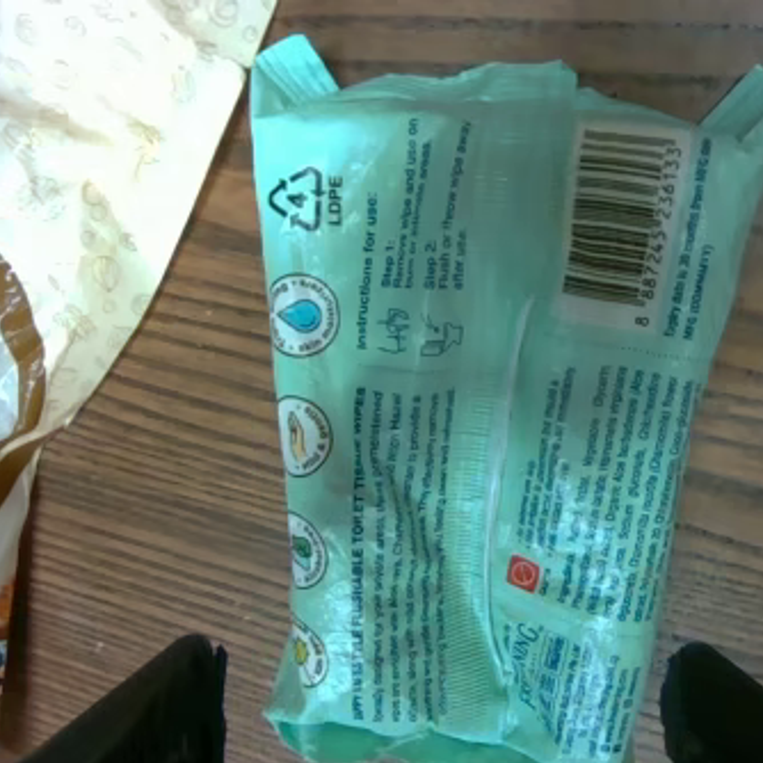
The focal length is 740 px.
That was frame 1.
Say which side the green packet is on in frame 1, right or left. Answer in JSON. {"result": "right"}
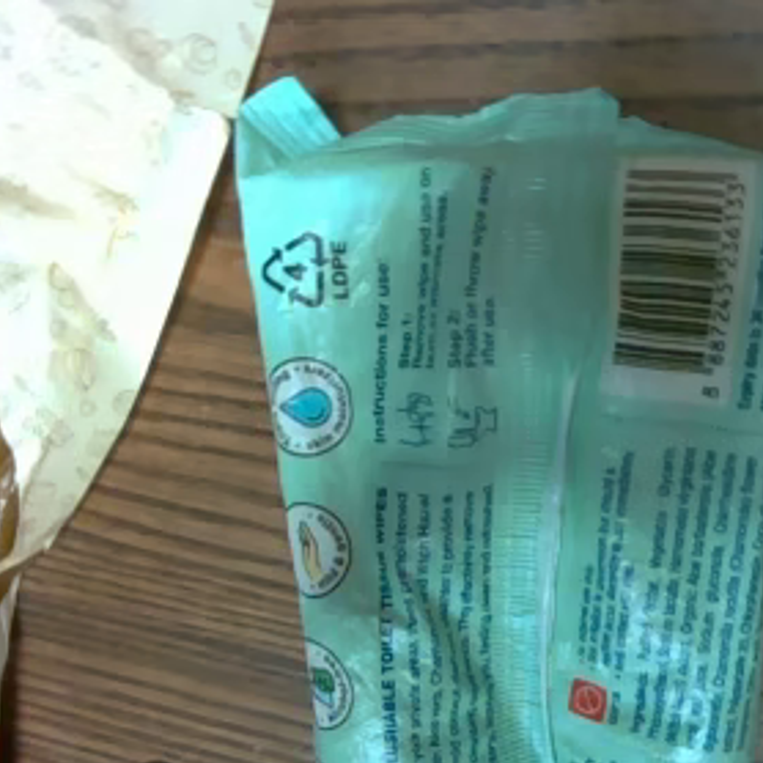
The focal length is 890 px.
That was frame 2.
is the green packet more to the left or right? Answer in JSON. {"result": "right"}
